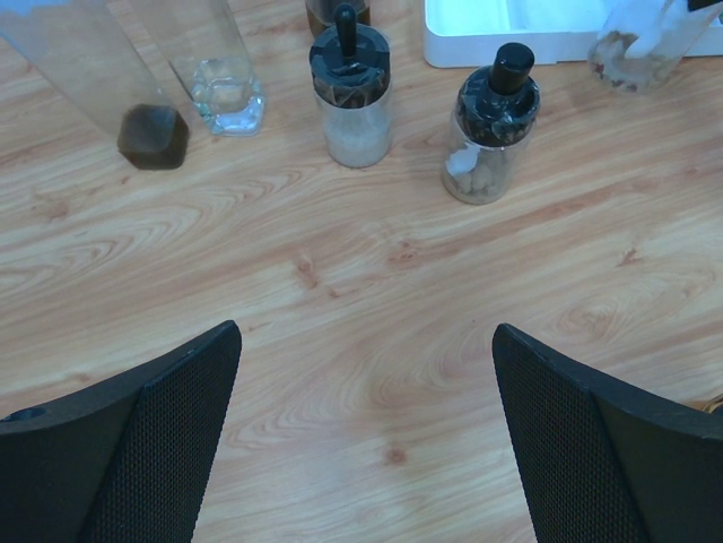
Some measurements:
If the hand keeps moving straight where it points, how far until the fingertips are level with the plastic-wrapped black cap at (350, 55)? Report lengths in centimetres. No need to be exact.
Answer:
25 cm
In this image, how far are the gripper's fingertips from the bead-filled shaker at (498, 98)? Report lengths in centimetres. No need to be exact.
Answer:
23 cm
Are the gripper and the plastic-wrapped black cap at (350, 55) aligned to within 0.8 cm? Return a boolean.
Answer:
false
